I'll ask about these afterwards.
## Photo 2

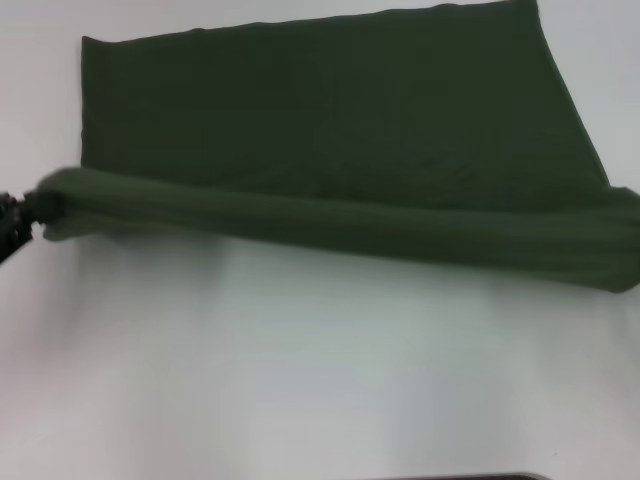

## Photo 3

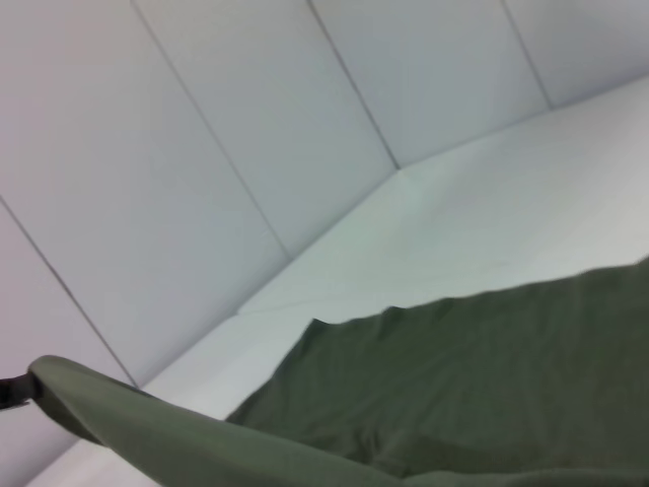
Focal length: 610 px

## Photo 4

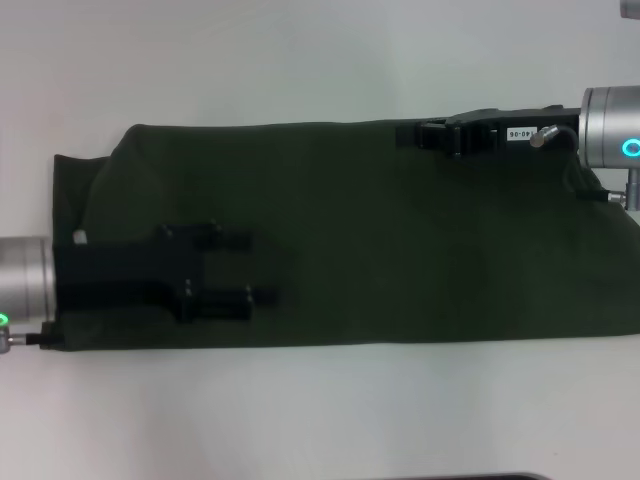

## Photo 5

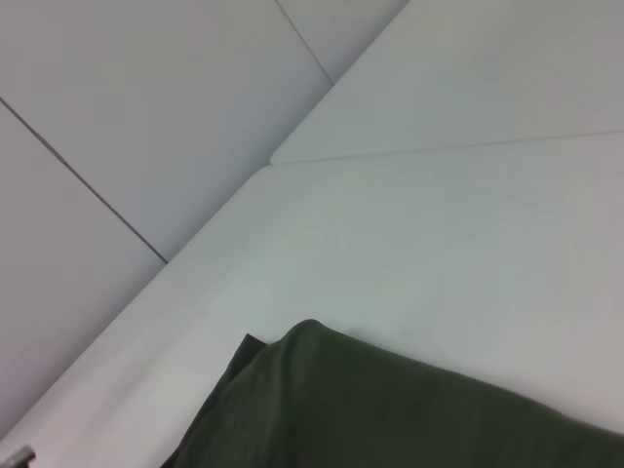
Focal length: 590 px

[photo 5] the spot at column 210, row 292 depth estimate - 0.667 m
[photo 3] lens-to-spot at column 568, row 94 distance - 1.123 m
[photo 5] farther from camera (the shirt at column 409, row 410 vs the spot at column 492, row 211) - the spot at column 492, row 211
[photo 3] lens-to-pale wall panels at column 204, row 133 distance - 1.165 m
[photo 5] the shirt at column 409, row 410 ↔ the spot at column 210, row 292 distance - 0.382 m
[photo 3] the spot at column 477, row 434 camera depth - 0.400 m
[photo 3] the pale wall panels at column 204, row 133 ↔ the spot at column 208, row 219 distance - 0.166 m
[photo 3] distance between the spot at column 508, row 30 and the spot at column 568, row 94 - 0.159 m
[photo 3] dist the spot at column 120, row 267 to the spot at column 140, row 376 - 0.183 m
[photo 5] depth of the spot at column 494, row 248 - 0.420 m
